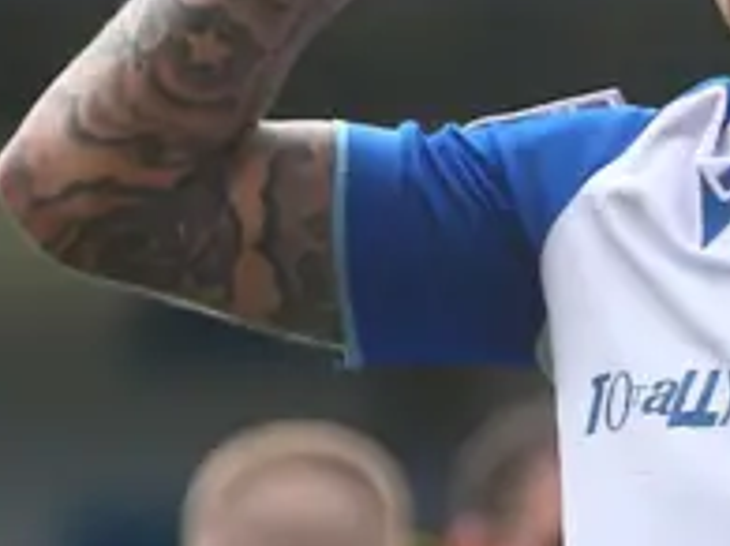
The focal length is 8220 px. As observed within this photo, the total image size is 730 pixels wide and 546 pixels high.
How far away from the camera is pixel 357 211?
22.5ft

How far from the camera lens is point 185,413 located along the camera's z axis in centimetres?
3292

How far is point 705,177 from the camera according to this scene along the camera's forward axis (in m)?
6.71

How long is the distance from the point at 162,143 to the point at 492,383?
25.8m

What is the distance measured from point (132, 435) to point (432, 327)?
1026 inches

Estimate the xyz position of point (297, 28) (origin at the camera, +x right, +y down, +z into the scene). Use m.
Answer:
(-0.06, -0.21, 6.93)

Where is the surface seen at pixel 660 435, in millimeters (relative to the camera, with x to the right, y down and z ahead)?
(229, 126, 6359)

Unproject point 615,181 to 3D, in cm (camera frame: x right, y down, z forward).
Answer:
(21, -8, 677)

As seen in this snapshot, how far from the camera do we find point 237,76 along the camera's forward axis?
688cm

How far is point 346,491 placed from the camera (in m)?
12.3

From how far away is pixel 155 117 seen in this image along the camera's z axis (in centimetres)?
686

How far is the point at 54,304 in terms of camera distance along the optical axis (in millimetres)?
34025

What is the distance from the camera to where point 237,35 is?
6.89m

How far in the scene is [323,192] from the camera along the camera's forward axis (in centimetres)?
687

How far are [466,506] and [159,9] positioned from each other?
10051mm

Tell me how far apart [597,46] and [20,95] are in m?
2.62
